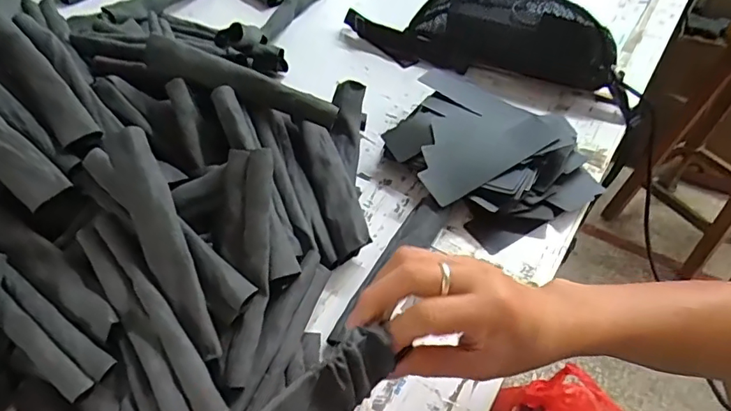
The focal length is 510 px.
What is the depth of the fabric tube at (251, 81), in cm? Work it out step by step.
Opposite edges: (144, 49), (337, 114)
Physical span ≈ 18.9 cm
Span in pixels = sqrt((337 - 144)^2 + (114 - 49)^2) = 204 px
Distance = focal length * physical span / span in pixels = 510 * 18.9 / 204 = 47.2 cm
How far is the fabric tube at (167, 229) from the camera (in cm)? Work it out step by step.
Opposite edges: (113, 134), (217, 357)
Physical span ≈ 18.6 cm
Span in pixels = sqrt((217 - 113)^2 + (357 - 134)^2) = 246 px
Distance = focal length * physical span / span in pixels = 510 * 18.6 / 246 = 38.6 cm
